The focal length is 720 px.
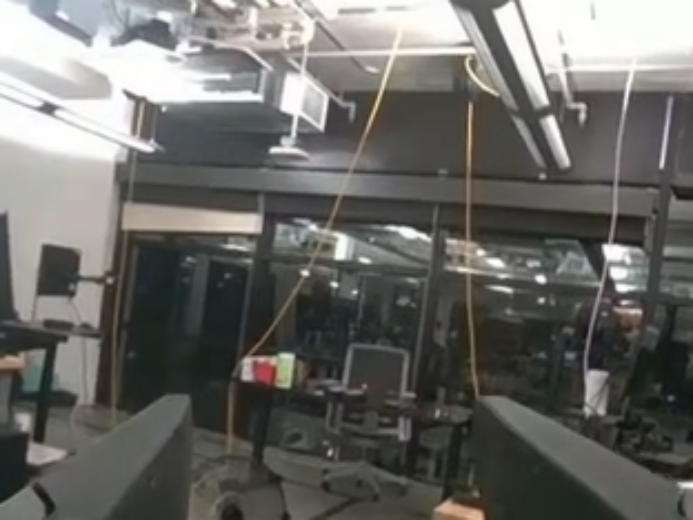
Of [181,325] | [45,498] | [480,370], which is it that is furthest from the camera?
[181,325]

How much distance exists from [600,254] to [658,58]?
4.210 feet

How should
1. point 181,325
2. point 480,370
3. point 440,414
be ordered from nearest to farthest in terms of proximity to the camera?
point 440,414 → point 480,370 → point 181,325

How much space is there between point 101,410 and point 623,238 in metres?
4.051

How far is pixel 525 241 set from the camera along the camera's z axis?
5.232 metres

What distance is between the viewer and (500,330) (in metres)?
5.187

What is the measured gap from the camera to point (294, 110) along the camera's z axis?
5.356 m

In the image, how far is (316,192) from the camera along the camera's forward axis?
5721 mm

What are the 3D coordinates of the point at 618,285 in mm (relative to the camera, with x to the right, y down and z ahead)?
(1811, 177, 4988)

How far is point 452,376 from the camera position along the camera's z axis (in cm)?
520.4

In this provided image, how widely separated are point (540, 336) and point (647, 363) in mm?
691

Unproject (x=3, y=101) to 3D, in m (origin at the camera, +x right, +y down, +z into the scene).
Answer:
(-2.550, -1.183, 5.181)

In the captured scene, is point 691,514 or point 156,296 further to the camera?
point 156,296

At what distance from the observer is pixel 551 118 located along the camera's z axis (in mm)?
3686

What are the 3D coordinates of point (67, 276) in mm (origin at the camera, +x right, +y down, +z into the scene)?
(-1839, 109, 4601)

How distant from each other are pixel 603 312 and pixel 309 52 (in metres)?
2.670

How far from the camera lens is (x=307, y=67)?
538.3 cm

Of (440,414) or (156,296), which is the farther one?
(156,296)

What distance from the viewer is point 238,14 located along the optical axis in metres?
4.402

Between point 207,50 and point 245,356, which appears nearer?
point 207,50

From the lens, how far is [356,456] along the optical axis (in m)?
5.227

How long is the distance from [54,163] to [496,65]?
3809mm

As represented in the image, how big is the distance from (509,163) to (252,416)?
2.594 m
